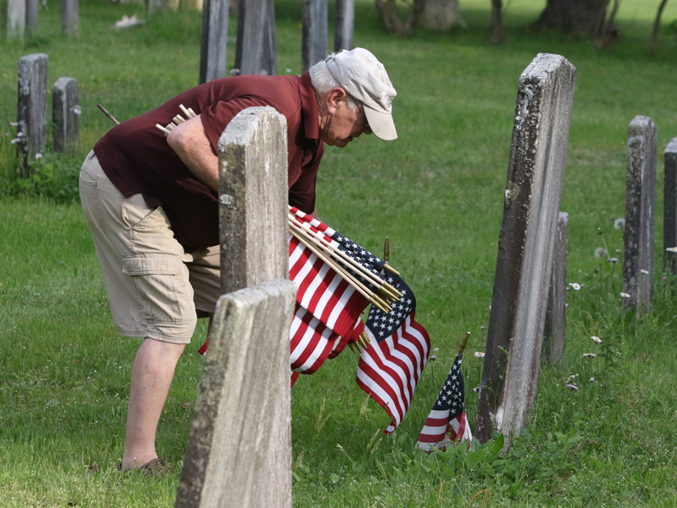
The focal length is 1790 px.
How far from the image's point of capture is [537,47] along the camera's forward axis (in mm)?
45202

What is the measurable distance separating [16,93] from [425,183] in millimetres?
7065

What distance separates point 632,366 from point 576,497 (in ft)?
9.92

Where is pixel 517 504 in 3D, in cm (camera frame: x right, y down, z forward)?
(68, 95, 681)

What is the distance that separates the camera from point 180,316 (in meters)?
7.09

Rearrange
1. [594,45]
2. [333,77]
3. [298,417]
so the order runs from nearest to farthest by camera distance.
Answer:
[333,77], [298,417], [594,45]

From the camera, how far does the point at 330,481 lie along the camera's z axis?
7.18 meters

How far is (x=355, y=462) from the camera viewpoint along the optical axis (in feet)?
24.9

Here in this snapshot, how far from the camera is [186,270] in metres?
7.34

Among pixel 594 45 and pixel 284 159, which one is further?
pixel 594 45

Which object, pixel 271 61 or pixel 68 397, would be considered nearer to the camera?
pixel 68 397

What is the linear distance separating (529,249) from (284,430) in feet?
7.23

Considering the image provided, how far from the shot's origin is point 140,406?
6.95m

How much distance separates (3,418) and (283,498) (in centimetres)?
320

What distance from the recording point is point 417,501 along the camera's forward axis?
6.57 metres

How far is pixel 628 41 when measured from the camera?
5077cm

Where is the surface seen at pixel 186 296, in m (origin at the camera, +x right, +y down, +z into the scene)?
(-0.61, 0.17, 7.19)

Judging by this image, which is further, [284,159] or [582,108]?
[582,108]

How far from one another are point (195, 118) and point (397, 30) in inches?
1603

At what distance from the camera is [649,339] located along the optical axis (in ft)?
35.6

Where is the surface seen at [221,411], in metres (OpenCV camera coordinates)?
(-0.26, 0.35, 4.00)

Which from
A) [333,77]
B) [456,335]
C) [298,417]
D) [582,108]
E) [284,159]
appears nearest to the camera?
[284,159]

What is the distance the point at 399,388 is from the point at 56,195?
8.99m
